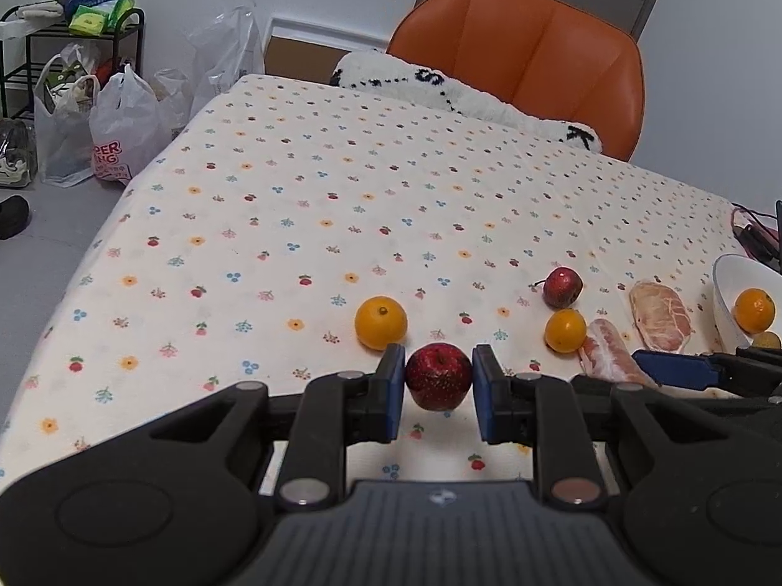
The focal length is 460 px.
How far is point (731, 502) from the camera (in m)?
0.049
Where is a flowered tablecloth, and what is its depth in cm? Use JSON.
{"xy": [322, 204], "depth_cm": 29.9}
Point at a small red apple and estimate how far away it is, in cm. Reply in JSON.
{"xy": [563, 286], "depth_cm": 28.0}
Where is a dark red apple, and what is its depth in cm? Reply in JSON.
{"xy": [438, 376], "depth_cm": 13.6}
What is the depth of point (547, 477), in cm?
6.4
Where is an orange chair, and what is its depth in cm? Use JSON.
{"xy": [527, 48], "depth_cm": 82.8}
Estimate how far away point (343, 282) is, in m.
0.248
